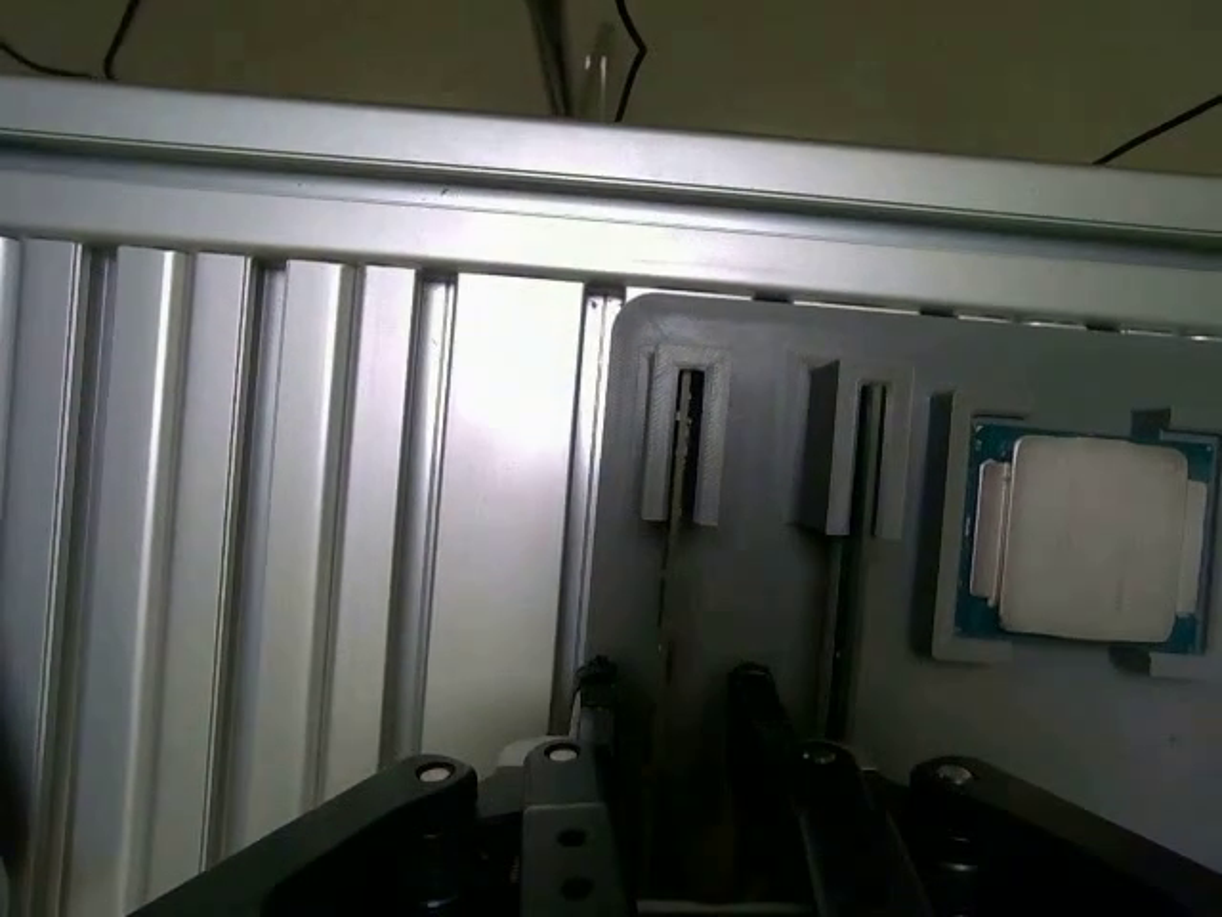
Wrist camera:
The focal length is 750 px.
Q: how wide the square processor is?
A: To fit around the square processor, the fingers should spread 5.1 centimetres.
Q: At what distance from the camera does the square processor appear?
A: The square processor sits 15.6 centimetres from the camera.
